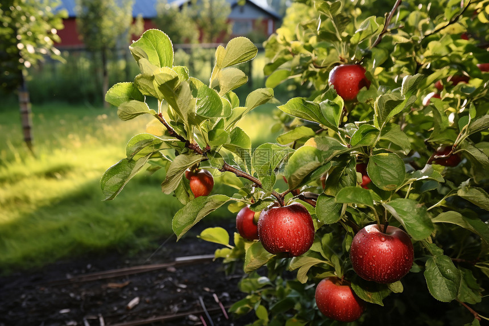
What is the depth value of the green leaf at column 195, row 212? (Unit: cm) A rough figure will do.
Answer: It's roughly 70 centimeters from the lens.
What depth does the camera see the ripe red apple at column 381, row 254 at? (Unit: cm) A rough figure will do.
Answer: Roughly 66 centimeters from the viewpoint.
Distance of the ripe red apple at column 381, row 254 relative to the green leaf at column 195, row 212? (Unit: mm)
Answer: ~231 millimeters
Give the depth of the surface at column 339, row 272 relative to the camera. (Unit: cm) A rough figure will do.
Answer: 82 centimeters, roughly.
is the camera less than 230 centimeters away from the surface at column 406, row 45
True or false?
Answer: true
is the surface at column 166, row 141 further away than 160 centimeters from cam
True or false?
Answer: false
